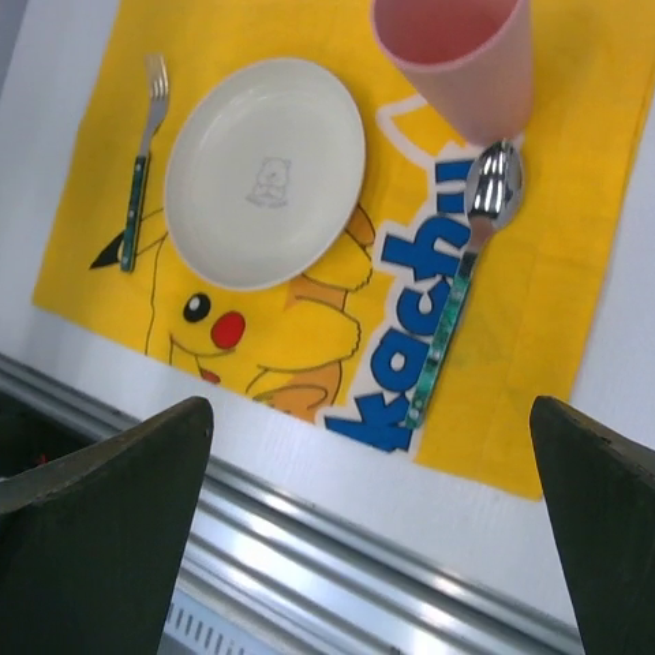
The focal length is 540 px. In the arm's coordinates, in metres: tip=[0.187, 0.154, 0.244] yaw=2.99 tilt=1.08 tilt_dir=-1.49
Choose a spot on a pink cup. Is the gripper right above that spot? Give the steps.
Pink cup: at (482, 94)
Going straight down, the gripper lands at: (510, 411)
Gap right in the picture ≈ 0.006 m, ignoring height (the point only appears left of the landing spot because of the viewpoint)
Gap up in the picture ≈ 0.176 m
Picture right, in the arm's axes = (cos(yaw), sin(yaw)) = (cos(2.99), sin(2.99)) = (-0.989, 0.151)
Picture up, in the arm's axes = (-sin(yaw), cos(yaw)) = (-0.151, -0.989)
Move = gap right · picture right + gap up · picture up = 0.006 · (-0.989, 0.151) + 0.176 · (-0.151, -0.989) = (-0.033, -0.173) m
Target = tip + move = (0.187, 0.154) + (-0.033, -0.173) = (0.154, -0.019) m
Length of the move = √((-0.033)² + (-0.173)²) = 0.176 m
Lined up (within 0.02 m)? 0.176 ≥ 0.02, so no
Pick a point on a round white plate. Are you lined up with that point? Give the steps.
Round white plate: at (266, 167)
Going straight down, the gripper lands at: (510, 411)
Gap right in the picture ≈ -0.200 m
Gap up in the picture ≈ 0.210 m
Picture right, in the arm's axes = (cos(yaw), sin(yaw)) = (cos(2.99), sin(2.99)) = (-0.989, 0.151)
Picture up, in the arm's axes = (-sin(yaw), cos(yaw)) = (-0.151, -0.989)
Move = gap right · picture right + gap up · picture up = -0.200 · (-0.989, 0.151) + 0.210 · (-0.151, -0.989) = (0.166, -0.238) m
Target = tip + move = (0.187, 0.154) + (0.166, -0.238) = (0.353, -0.084) m
Length of the move = √(0.166² + (-0.238)²) = 0.290 m
Lined up (within 0.02 m)? 0.290 ≥ 0.02, so no
